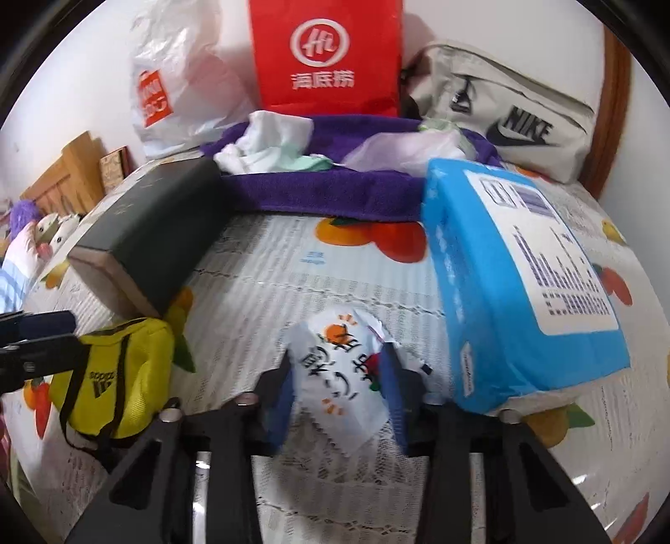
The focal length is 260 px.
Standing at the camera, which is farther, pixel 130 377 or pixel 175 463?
pixel 130 377

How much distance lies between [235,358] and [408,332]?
3.75 inches

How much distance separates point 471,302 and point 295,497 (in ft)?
0.371

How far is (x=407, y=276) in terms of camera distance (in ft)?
0.533

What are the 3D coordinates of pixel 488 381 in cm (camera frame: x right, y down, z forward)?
(5.2, 3.4, 7.5)

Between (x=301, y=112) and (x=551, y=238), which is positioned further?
(x=301, y=112)

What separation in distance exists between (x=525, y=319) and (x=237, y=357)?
135 mm

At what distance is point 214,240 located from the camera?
186mm

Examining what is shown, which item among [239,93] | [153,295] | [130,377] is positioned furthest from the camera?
[239,93]

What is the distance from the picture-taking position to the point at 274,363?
0.125 m

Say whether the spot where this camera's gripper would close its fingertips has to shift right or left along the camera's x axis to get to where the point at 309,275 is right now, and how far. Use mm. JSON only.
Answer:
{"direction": "left", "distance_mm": 21}

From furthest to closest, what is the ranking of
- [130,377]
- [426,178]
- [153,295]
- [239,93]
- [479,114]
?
[239,93] → [479,114] → [426,178] → [153,295] → [130,377]

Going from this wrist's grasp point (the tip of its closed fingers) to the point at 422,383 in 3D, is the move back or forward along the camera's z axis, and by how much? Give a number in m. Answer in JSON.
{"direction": "back", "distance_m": 0.044}

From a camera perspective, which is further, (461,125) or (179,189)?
(461,125)

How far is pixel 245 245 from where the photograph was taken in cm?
18.6

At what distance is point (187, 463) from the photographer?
2.05 inches

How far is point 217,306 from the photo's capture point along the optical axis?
14.9 cm

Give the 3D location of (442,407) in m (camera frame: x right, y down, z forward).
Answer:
(0.032, 0.039, 0.071)

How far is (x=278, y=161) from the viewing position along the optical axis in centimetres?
23.2

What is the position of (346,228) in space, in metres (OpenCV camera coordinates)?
(0.004, -0.043, 0.193)

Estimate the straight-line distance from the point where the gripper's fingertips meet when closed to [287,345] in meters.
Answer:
0.029

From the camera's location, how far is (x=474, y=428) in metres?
0.062

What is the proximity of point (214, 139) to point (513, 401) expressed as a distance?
48.5 cm

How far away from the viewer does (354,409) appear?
107 mm

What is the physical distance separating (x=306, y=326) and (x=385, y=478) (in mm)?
86

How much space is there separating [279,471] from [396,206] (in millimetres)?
184

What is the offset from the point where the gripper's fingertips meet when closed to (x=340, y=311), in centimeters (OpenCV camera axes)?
(-0.1, -2.2, 1.1)
